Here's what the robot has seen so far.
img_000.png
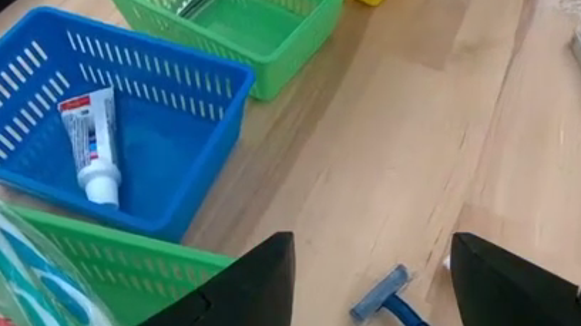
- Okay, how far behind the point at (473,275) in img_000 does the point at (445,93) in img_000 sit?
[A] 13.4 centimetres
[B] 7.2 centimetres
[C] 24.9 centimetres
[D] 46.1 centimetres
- [C]
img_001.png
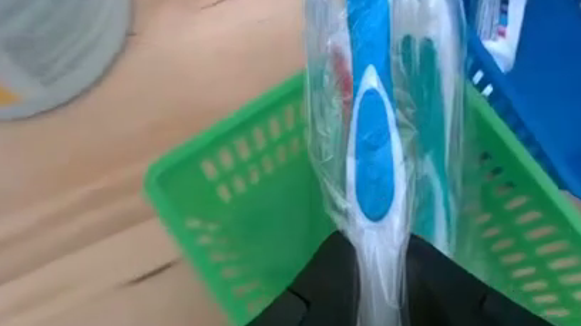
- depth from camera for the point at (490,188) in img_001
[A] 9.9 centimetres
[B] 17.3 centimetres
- [B]
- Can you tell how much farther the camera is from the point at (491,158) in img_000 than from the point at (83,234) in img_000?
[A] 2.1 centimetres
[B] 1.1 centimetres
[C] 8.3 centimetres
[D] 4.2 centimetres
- [C]
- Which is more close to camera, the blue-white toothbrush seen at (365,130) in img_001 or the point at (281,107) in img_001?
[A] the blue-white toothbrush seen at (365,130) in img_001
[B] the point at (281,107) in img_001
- [A]
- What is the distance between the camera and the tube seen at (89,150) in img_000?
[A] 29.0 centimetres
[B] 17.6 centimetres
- [A]
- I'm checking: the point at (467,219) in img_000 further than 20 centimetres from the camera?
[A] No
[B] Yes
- [B]
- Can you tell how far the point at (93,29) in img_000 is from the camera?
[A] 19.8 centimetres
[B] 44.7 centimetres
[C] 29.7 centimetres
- [C]
